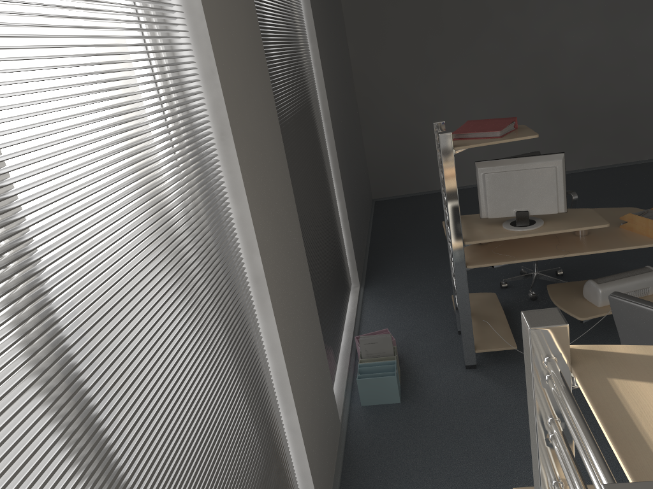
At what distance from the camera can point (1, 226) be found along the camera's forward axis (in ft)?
3.04

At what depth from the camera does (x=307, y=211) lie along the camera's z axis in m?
3.56

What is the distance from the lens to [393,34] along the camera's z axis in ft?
24.1

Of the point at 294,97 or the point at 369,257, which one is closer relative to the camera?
the point at 294,97

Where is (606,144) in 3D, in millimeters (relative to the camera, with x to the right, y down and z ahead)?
(3718, -1324, 7502)

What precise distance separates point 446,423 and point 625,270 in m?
2.40

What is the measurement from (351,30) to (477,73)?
1.73m

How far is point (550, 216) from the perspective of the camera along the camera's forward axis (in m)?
3.60

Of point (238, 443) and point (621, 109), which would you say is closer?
point (238, 443)

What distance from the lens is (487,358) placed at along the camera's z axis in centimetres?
380

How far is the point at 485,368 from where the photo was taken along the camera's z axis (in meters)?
3.70

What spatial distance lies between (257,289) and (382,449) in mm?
1459

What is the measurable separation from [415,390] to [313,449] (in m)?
1.19

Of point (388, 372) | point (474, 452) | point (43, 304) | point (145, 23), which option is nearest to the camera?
point (43, 304)

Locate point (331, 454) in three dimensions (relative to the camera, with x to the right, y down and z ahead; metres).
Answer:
(0.03, 1.11, 2.97)

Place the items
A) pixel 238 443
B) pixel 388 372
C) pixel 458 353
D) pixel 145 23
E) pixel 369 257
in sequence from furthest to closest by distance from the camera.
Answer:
pixel 369 257 > pixel 458 353 > pixel 388 372 > pixel 238 443 > pixel 145 23

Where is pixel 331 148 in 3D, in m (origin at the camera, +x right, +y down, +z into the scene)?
(0.05, -0.82, 4.81)

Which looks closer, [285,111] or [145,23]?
[145,23]

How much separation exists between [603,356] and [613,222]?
2992 mm

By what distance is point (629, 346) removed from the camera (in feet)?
3.63

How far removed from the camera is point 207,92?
6.48 ft

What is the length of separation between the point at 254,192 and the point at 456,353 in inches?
90.8

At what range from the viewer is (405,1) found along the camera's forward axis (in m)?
7.19
